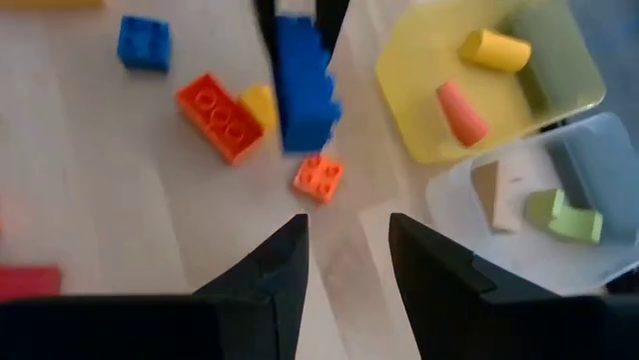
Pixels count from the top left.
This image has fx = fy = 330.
Prompt: If the green block at column 573, row 224 is dragged toward the blue block at column 145, row 33, which side of the green block at column 573, row 224 trails, left or right?
Response: Right.

Prompt: If the robot pushed the blue block at column 145, row 33 sideways toward the green block at column 573, row 224, would it push to the left or right, as seen by the camera?
Response: Right.

